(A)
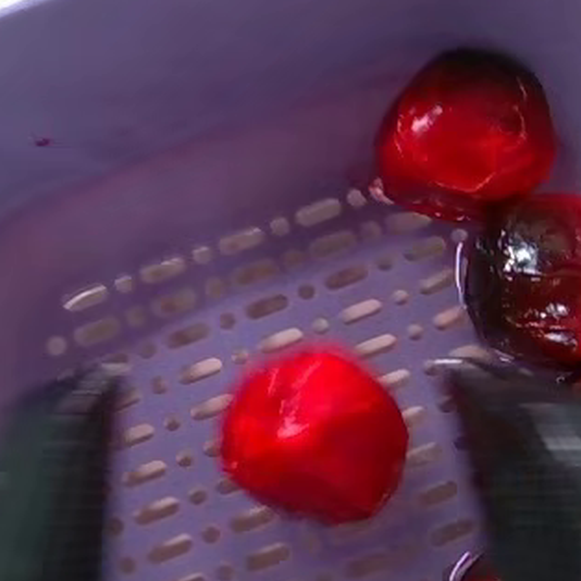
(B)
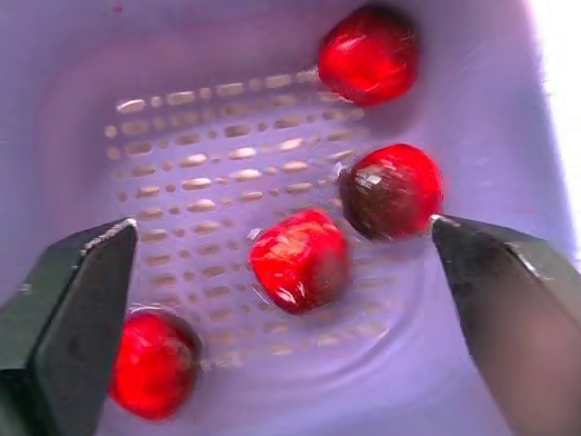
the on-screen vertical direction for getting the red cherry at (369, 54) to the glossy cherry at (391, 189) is down
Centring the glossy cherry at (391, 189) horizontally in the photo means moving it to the left.
